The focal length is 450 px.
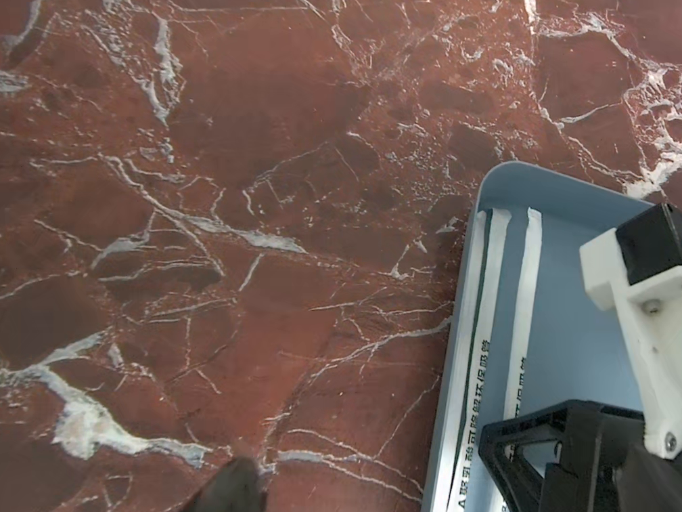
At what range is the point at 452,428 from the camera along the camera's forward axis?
0.783 ft

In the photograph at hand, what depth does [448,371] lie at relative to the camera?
0.245 m

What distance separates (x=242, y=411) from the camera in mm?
247

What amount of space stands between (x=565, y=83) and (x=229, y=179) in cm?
24.1

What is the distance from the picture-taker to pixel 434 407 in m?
0.247

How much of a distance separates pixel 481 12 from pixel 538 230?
16.4 cm

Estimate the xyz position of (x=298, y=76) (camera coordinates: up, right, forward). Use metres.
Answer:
(0.106, -0.024, 0.293)

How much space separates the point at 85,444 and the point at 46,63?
7.47 inches

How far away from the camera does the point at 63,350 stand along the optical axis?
0.252 m

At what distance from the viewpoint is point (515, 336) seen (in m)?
0.255

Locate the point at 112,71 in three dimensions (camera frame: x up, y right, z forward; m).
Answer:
(0.100, -0.125, 0.287)

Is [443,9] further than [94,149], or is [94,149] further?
[443,9]

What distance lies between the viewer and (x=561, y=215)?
271mm

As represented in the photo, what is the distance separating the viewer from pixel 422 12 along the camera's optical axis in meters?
0.311

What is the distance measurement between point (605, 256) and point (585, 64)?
0.208m

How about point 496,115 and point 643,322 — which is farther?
point 496,115

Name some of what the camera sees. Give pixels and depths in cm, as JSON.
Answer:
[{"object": "grey-blue storage box", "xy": [560, 207], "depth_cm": 26.5}]

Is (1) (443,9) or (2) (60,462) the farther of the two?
(1) (443,9)
